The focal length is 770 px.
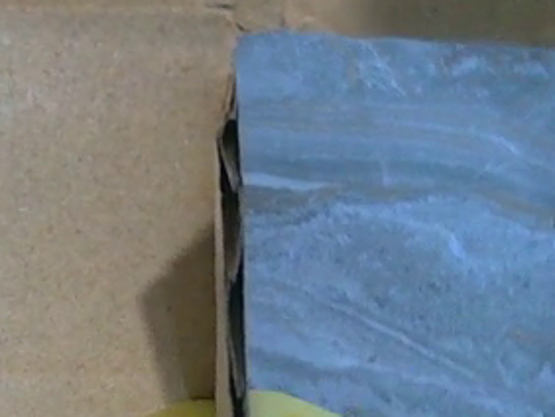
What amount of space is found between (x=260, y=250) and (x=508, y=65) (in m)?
0.155

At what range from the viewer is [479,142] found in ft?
1.089

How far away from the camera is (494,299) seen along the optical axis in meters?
0.287

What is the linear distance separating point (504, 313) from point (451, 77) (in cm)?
12.2

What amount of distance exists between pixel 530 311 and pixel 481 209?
46 mm

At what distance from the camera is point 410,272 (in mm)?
292

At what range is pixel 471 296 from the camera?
28.7cm

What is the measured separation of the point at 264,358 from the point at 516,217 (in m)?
0.116

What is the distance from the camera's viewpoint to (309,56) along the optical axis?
36.3 cm

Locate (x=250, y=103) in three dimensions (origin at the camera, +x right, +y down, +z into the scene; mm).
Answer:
(-12, -48, 343)

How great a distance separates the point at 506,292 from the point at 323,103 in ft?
0.373

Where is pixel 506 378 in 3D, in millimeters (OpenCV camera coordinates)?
(76, 57, 269)

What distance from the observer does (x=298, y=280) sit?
28.9 centimetres

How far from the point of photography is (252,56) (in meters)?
0.362

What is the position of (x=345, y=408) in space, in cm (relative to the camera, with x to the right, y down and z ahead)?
(2.2, 6.5, 26.0)

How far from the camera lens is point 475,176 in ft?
1.055

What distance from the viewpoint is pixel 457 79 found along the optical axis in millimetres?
355
